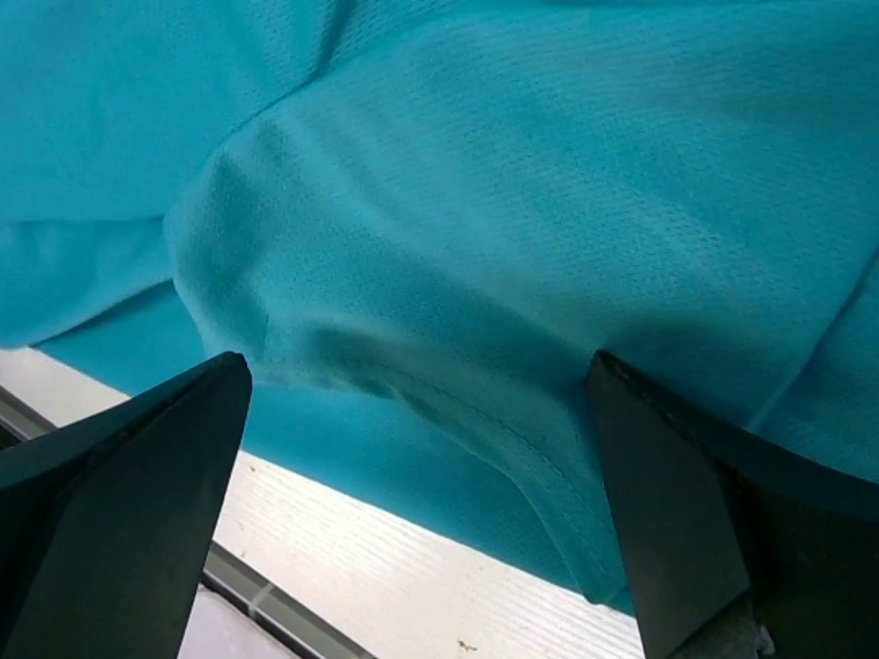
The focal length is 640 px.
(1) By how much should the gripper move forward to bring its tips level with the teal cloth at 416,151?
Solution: about 38 mm
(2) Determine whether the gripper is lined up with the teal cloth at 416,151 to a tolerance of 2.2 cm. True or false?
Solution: false
